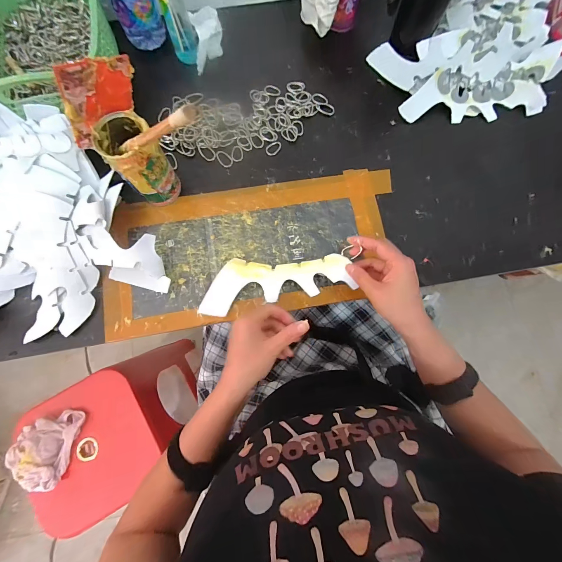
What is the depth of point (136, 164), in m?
0.350
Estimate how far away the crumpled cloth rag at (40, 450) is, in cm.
58.7
